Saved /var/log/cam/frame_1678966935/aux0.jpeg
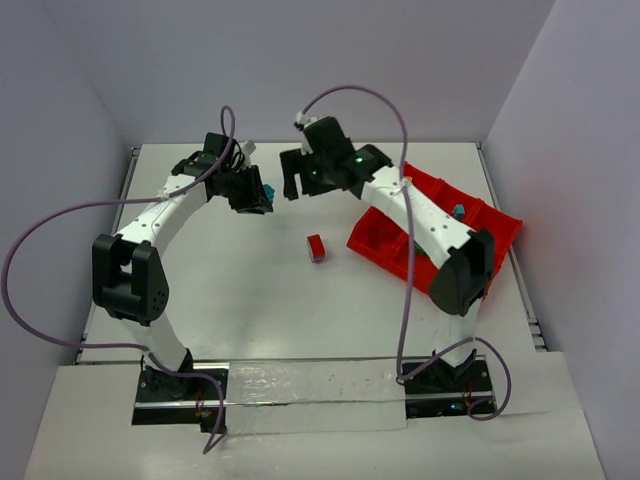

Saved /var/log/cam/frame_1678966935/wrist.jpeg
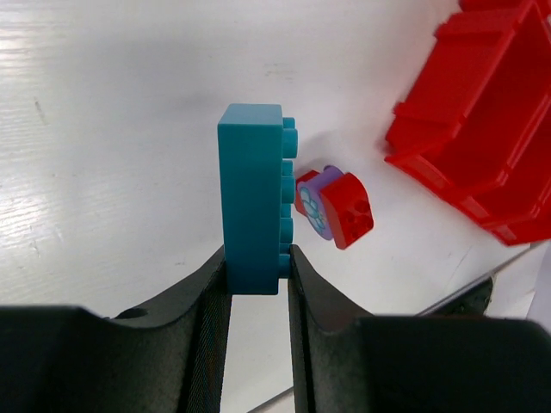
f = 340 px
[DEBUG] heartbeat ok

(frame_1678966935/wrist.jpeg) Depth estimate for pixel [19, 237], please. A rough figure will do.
About 228 mm
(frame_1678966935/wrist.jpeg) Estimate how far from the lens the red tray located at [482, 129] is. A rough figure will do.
About 385 mm
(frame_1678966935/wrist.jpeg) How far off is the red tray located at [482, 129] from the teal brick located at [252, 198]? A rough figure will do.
About 379 mm
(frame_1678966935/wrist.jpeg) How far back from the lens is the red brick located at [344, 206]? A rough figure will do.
About 266 mm
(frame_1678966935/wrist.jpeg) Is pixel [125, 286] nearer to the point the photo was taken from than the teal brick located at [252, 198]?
No
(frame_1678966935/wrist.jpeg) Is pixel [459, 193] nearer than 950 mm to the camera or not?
Yes
